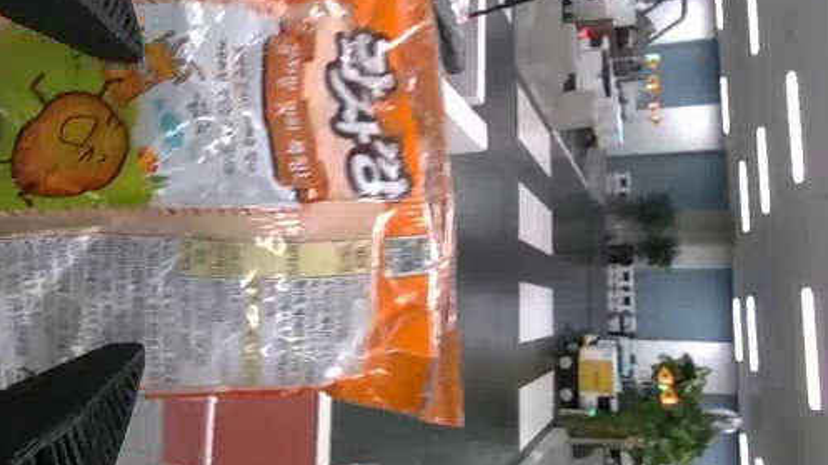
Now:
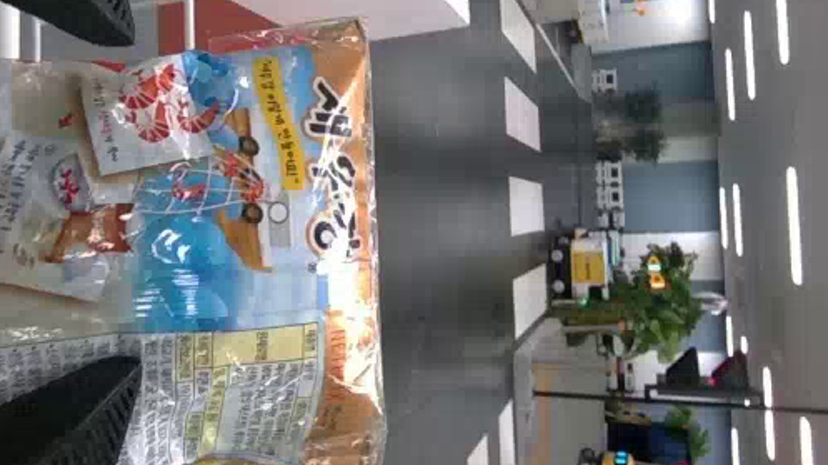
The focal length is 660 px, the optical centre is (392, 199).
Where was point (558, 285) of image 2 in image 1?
[566, 393]
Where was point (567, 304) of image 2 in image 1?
[574, 414]
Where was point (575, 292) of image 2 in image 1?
[583, 402]
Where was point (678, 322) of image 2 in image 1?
[690, 442]
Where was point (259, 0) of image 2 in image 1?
hidden
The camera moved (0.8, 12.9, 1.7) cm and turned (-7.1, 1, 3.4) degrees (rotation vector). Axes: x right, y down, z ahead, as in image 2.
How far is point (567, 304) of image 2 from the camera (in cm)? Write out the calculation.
In image 1: (574, 414)
Lens distortion: small
Without the rotation = (574, 414) rotated by (7.1, -1, -3.4) degrees = (566, 316)
Disparity in y = 316 − 304 = 12 px
Pixels from centre = 316 − 199 = 117 px
Depth = (focal length × move down − pixels from centre × move ahead) / disparity = (660 × 12.9 − 117 × 1.7) / 12 = (8514 − 198.9) / 12 = 8315.1 / 12 = 692.9 cm
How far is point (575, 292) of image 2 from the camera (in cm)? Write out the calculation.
In image 1: (583, 402)
Lens distortion: small
Without the rotation = (583, 402) rotated by (7.1, -1, -3.4) degrees = (574, 304)
Disparity in y = 304 − 292 = 12 px
Pixels from centre = 304 − 199 = 105 px
Depth = (focal length × move down − pixels from centre × move ahead) / disparity = (660 × 12.9 − 105 × 1.7) / 12 = (8514 − 178.5) / 12 = 8335.5 / 12 = 694.6 cm
